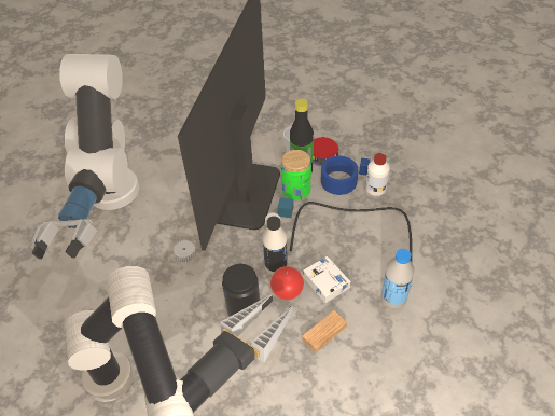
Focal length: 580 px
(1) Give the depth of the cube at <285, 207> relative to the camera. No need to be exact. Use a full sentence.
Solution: From the viewpoint of this photo, the cube at <285, 207> is 1.4 m away.
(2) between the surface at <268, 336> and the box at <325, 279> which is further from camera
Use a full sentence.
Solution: Of the surface at <268, 336> and the box at <325, 279>, the one sitting further away is the box at <325, 279>.
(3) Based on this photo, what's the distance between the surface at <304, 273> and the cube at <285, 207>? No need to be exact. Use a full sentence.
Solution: Measured point to point, the surface at <304, 273> and the cube at <285, 207> are 0.2 m apart.
